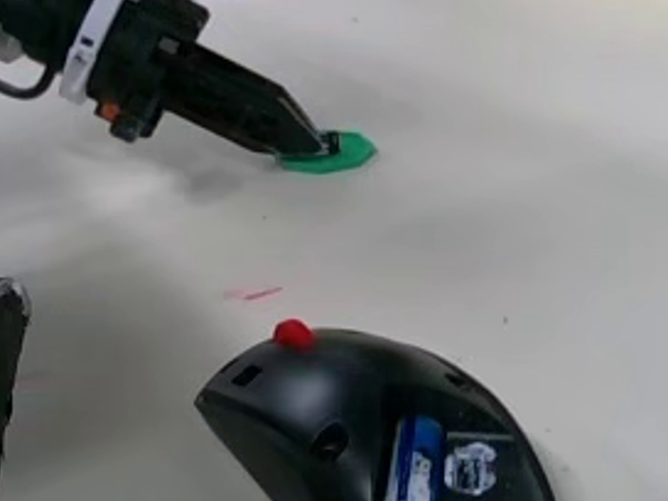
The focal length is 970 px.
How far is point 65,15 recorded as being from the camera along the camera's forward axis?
418 millimetres

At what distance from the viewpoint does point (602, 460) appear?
0.839ft

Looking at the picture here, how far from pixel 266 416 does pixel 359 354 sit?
2.9 centimetres

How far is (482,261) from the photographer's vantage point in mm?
359

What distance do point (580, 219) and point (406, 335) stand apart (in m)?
0.11

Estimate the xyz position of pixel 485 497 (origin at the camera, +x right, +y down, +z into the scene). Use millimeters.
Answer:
(33, 55, 219)

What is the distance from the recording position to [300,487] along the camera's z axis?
234 mm

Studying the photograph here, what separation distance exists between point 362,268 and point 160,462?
122 mm

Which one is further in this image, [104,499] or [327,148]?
[327,148]

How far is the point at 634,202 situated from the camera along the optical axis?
39.6 centimetres

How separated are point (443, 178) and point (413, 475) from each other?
226mm

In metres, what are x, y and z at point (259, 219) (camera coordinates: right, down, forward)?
(-0.032, -0.014, 0.400)

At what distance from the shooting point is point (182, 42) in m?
0.42

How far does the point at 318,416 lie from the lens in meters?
0.24

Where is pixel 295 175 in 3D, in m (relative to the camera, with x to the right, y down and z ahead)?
(-0.018, -0.035, 0.442)

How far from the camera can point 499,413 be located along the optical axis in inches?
9.47

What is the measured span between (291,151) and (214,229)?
0.231 feet

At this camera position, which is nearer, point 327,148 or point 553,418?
point 553,418

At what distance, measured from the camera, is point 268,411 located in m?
0.25
